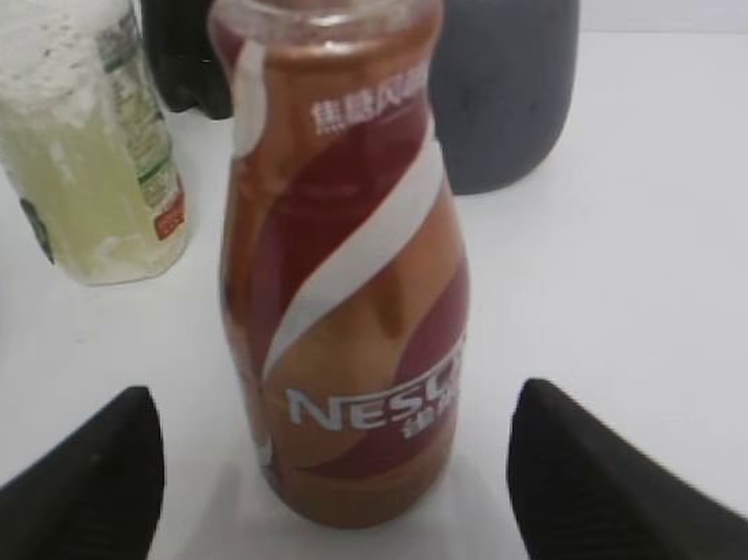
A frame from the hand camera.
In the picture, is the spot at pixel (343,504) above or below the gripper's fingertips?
below
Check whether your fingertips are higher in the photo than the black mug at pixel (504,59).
no
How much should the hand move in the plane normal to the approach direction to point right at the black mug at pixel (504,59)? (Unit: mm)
right: 60 millimetres, then up: 52 millimetres
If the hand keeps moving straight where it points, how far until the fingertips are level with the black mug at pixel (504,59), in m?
0.144 metres
